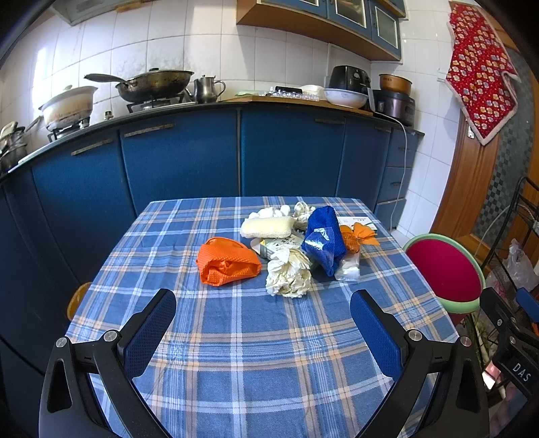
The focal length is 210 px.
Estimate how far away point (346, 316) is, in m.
0.233
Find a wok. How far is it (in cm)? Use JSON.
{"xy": [156, 84], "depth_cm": 52.8}
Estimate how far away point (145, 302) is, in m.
0.243
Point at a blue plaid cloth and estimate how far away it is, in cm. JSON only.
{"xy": [244, 361], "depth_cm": 18.7}
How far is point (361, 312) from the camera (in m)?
0.091
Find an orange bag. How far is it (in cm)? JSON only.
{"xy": [223, 260], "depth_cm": 26.8}
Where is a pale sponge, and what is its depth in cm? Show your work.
Pixel: (257, 227)
Edge pixels: (240, 227), (292, 226)
Apparent span = sqrt((292 - 240)^2 + (227 - 226)^2) = 52 px
Actual span: about 8.2 cm
Distance from the camera = focal length * actual span / apparent span = 210 * 8.2 / 52 = 33.1 cm
